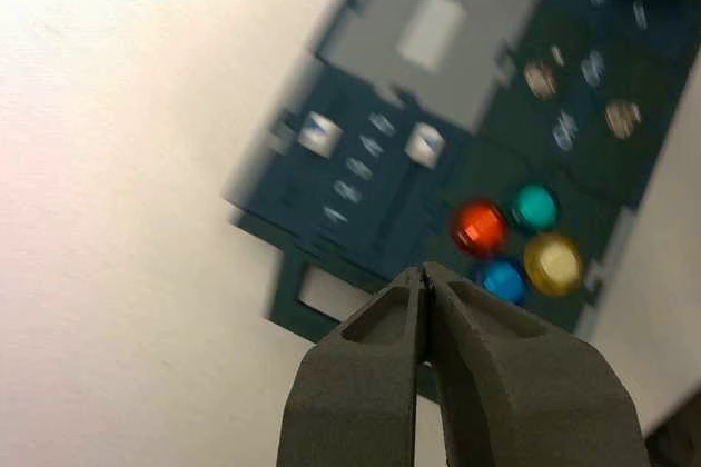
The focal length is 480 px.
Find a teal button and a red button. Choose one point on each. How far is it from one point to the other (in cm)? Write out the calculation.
Teal button: pixel (534, 210), depth ≈ 27.1 cm
Red button: pixel (479, 222), depth ≈ 26.7 cm
Offset in the image plane ≈ 3.3 cm
Depth offset = 27.1 - 26.7 = 0.4 cm
Distance = √(offset in the image plane² + depth offset²) = √(3.3² + 0.4²) = 3.3 cm
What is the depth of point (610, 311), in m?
0.357
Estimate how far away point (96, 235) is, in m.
0.344
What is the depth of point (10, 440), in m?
0.318
